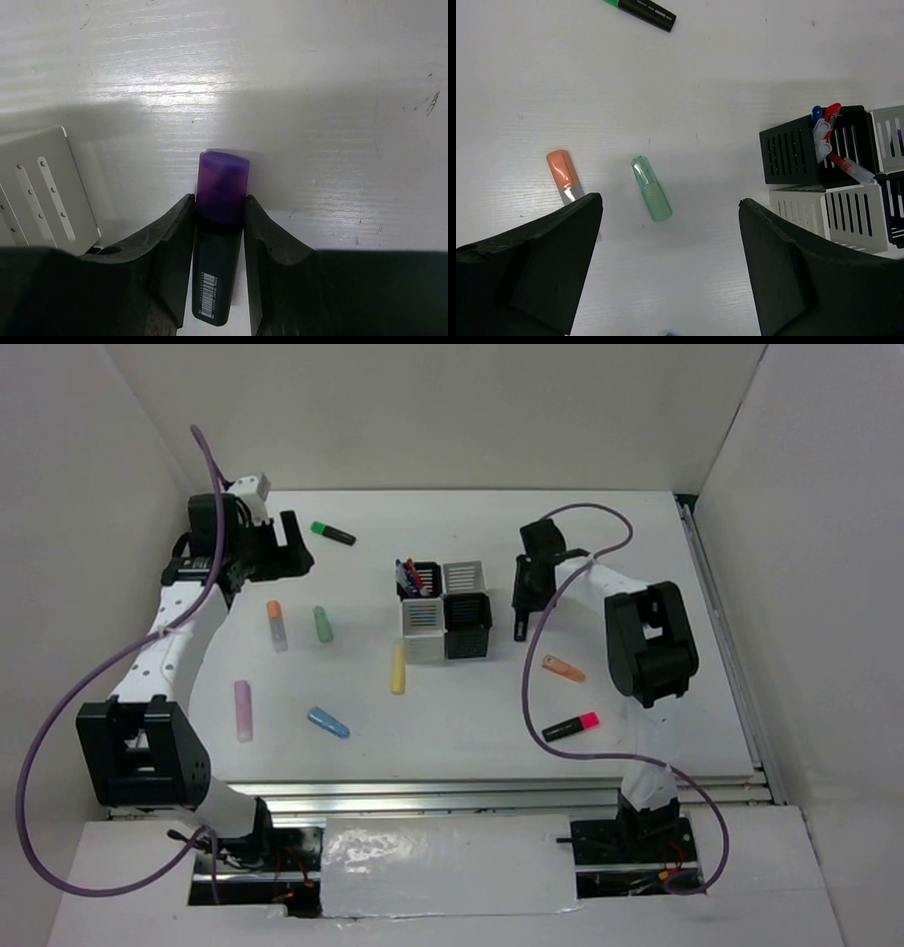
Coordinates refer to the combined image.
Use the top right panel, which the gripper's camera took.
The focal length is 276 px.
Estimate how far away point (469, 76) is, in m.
0.310
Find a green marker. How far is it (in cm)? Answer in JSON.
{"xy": [651, 189], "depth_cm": 33.8}
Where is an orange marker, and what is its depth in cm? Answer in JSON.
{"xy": [563, 175], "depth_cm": 31.3}
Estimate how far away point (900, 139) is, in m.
0.353
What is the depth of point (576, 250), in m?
0.115
